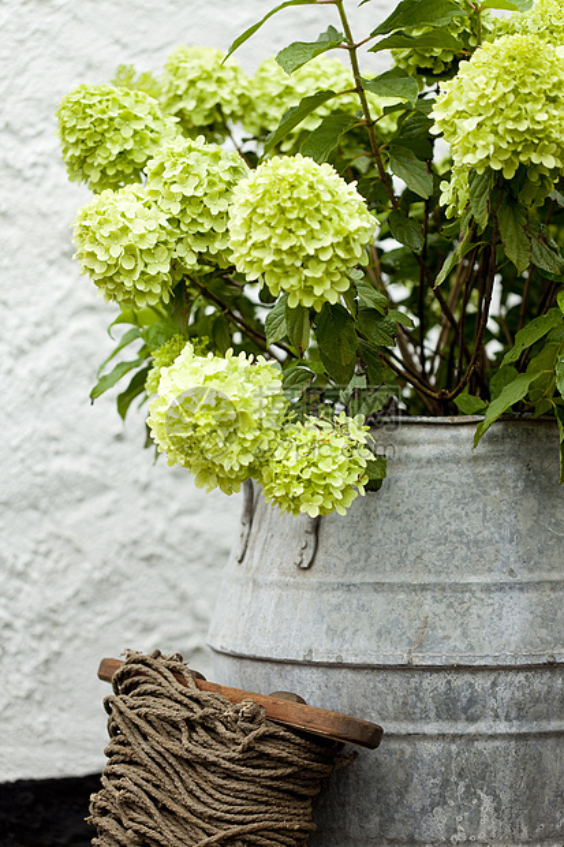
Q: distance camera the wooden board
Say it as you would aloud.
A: one hundred nine centimetres
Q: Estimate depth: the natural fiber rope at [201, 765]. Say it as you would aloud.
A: one hundred ten centimetres
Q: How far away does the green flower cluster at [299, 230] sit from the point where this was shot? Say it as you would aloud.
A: one hundred one centimetres
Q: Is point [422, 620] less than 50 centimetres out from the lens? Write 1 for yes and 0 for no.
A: 0
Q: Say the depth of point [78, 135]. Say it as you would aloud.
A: one hundred twenty-three centimetres
